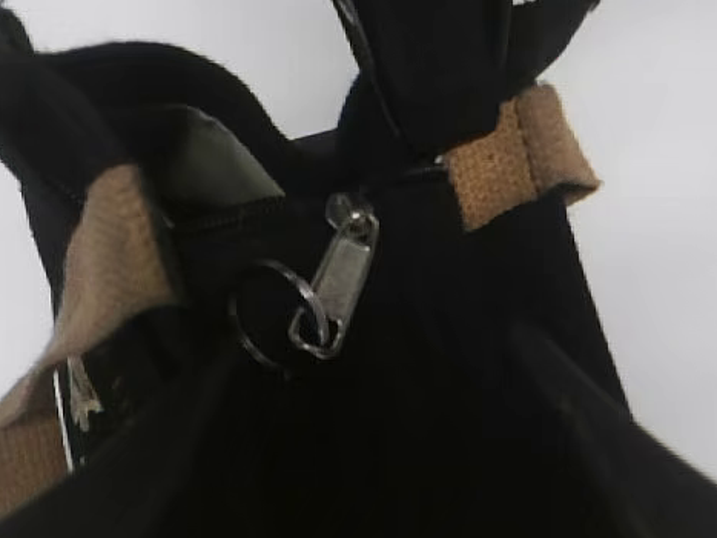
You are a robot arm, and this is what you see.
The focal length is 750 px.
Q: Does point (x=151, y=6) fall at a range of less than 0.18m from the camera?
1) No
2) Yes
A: 1) No
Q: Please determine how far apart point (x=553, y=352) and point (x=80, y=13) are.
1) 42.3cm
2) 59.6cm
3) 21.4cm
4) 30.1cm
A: 4) 30.1cm
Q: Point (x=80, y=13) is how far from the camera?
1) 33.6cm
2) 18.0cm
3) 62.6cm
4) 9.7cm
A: 1) 33.6cm
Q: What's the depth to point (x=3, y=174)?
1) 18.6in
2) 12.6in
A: 2) 12.6in
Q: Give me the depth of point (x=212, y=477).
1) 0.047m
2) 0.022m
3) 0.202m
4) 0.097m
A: 4) 0.097m
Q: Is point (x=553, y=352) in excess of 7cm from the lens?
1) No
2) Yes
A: 2) Yes
